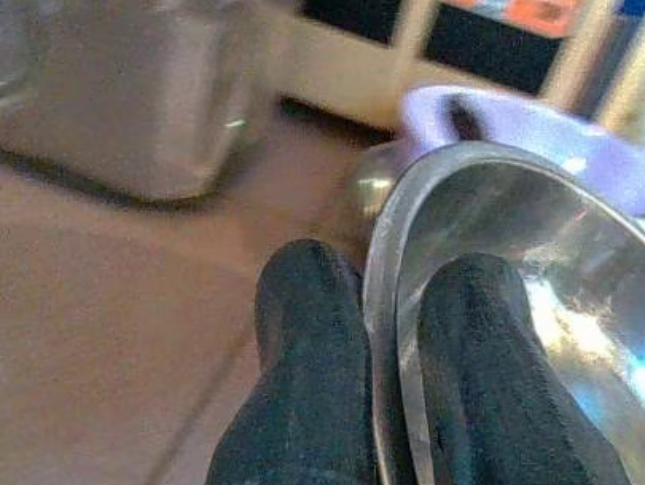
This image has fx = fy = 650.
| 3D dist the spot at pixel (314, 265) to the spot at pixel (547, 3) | 0.287 m |
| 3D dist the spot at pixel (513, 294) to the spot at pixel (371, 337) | 0.025 m |
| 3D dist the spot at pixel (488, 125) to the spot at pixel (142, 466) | 0.239 m |
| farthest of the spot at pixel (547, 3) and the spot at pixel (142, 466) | The spot at pixel (547, 3) |
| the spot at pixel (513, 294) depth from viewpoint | 0.094 m |
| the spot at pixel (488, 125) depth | 0.330 m |
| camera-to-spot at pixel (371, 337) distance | 0.084 m |
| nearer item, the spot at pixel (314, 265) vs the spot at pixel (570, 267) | The spot at pixel (314, 265) |
